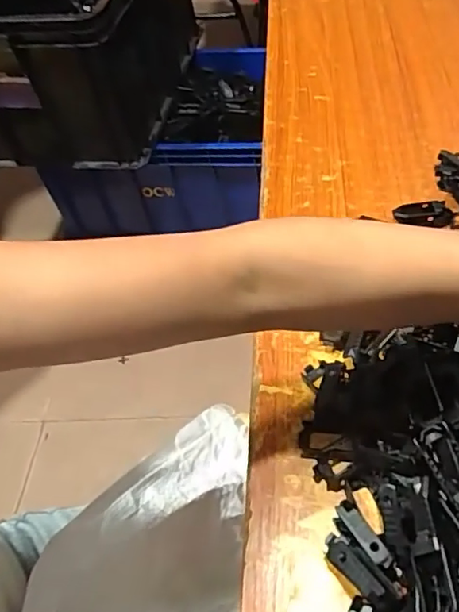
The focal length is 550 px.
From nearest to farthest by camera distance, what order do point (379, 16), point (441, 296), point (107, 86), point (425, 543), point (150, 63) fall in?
1. point (441, 296)
2. point (425, 543)
3. point (379, 16)
4. point (107, 86)
5. point (150, 63)

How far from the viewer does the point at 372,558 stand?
0.340 metres

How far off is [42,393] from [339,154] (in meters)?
0.834

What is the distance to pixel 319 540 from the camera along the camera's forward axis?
1.212 ft

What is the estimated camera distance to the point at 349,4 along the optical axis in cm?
84.3

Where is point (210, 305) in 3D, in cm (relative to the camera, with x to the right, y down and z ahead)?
(-0.9, -0.1, 29.3)

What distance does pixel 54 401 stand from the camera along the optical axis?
116.1cm

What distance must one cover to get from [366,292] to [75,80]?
909mm

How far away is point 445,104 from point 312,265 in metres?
0.472

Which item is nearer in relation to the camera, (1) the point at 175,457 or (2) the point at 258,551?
(2) the point at 258,551

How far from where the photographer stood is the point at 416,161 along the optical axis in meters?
0.581

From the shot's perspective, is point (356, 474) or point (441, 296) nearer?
point (441, 296)

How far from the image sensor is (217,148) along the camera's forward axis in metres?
1.111

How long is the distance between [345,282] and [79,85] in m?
0.902

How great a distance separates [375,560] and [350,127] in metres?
0.481

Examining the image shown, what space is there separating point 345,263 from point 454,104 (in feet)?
1.525

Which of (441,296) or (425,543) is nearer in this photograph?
(441,296)

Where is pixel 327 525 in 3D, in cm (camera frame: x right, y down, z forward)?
(6.7, 14.6, 37.4)

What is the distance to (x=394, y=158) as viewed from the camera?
1.950 feet

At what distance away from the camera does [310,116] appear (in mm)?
666

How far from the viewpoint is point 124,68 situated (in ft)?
3.271

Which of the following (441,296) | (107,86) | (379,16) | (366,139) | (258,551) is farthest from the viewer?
(107,86)

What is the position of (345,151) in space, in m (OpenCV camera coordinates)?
(0.134, -0.179, 0.612)
